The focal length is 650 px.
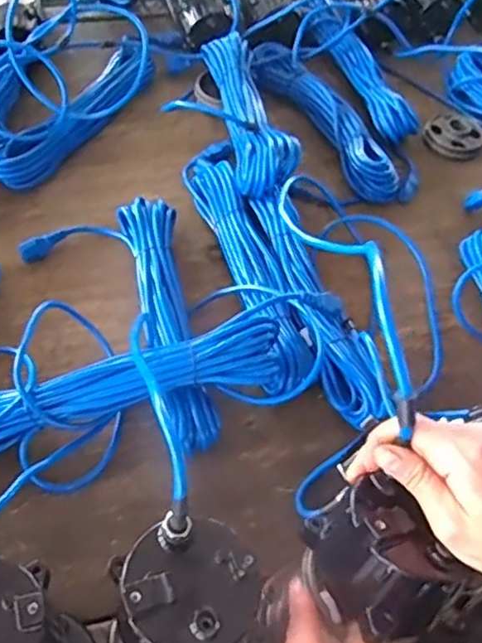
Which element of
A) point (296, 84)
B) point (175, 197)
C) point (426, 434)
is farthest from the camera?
point (296, 84)

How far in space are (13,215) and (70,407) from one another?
1.158ft

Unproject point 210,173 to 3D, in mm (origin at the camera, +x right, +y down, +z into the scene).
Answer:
(-42, -200, 884)

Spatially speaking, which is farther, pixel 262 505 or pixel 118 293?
pixel 118 293

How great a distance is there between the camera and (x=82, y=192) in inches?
35.75

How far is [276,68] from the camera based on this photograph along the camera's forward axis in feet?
3.477

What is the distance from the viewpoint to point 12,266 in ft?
2.658

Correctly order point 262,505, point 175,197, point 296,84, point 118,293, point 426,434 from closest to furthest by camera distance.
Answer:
point 426,434, point 262,505, point 118,293, point 175,197, point 296,84

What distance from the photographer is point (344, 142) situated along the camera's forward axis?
3.227 ft

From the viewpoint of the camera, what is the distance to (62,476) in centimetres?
64.9

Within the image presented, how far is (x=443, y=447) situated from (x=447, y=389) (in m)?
0.417

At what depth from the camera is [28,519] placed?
618 millimetres

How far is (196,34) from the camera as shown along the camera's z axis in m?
1.080

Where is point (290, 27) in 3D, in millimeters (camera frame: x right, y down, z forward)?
(79, -486, 1100)

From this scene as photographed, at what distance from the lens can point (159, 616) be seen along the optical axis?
0.376 metres

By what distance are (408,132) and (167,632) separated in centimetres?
84.8

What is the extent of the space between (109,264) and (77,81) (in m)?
0.459

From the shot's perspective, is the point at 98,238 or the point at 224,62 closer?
the point at 98,238

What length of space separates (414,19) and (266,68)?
32.2 cm

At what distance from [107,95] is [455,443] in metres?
0.821

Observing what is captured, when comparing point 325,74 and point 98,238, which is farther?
point 325,74

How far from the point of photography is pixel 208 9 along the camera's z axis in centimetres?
106.3

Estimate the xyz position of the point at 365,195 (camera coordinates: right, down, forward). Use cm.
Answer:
(17.4, -17.7, 94.0)
